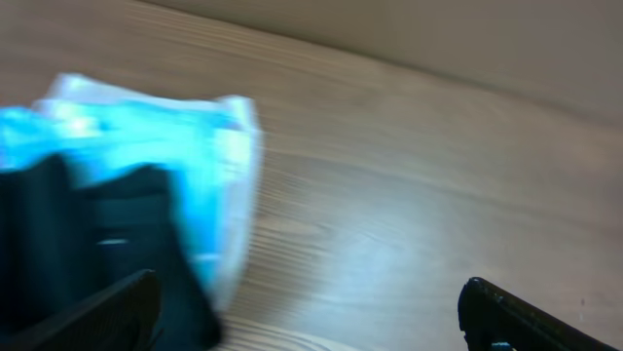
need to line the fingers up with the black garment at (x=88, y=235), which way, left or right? left
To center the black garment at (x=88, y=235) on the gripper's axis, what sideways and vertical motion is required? 0.201 m left, 0.099 m down
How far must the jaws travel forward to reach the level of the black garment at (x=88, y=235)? about 0.158 m
